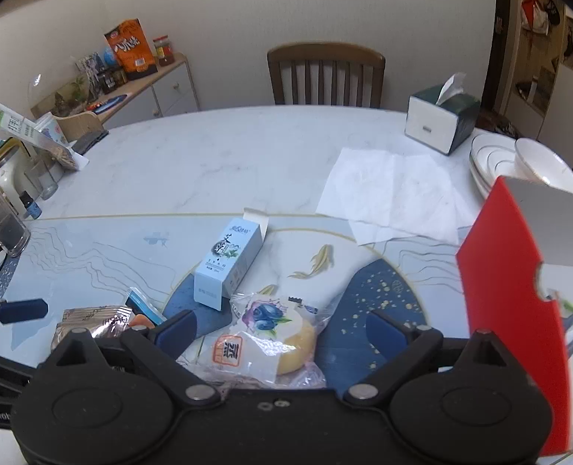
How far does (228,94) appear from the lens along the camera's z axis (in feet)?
3.584

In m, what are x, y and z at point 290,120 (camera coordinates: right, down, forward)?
(0.008, -0.197, 0.459)

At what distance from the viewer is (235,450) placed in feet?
0.122

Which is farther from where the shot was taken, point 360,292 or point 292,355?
point 360,292

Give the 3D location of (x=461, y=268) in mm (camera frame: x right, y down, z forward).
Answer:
(174, 33, 235)

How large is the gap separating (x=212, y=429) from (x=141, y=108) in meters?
0.943

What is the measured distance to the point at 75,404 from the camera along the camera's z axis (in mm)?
37

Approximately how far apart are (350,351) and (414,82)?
1.128 meters

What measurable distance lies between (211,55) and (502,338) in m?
1.238

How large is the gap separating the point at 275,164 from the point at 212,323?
230 millimetres

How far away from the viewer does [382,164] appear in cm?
34.8

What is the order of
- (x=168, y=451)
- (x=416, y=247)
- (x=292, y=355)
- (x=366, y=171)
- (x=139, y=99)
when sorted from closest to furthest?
(x=168, y=451), (x=292, y=355), (x=416, y=247), (x=366, y=171), (x=139, y=99)

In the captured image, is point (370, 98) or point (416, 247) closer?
point (416, 247)

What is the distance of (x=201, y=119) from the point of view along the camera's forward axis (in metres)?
0.507

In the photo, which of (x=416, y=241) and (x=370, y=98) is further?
(x=370, y=98)

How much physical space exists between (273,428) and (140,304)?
0.217 meters

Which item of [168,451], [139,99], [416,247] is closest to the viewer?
[168,451]

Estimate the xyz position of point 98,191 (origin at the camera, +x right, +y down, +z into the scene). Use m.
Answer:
(-0.319, -0.075, 0.389)

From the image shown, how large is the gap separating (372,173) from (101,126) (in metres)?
0.668

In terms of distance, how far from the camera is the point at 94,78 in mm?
737

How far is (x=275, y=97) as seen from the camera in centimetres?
105.4

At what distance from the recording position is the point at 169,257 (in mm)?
280

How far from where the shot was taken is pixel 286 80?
1011 mm
